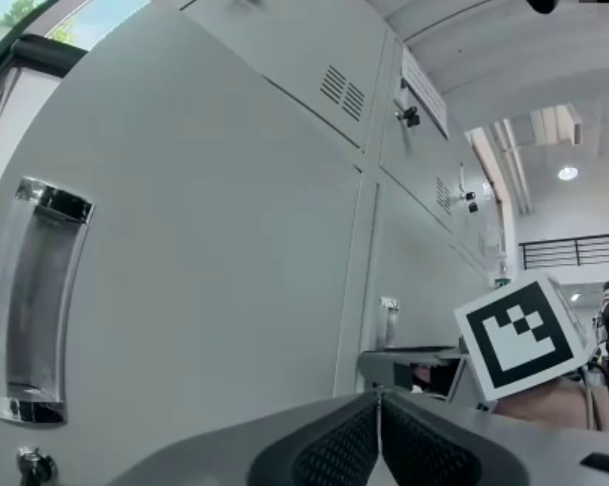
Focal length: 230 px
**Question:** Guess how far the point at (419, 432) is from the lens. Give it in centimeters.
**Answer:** 5.7 cm

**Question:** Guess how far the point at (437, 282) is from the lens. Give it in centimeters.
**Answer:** 33.9 cm

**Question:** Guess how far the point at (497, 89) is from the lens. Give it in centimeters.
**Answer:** 103.1 cm

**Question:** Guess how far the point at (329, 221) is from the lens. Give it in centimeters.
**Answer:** 22.4 cm

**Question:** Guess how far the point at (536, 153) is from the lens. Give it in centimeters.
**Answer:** 321.4 cm

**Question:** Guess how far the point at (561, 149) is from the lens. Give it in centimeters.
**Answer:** 274.8 cm

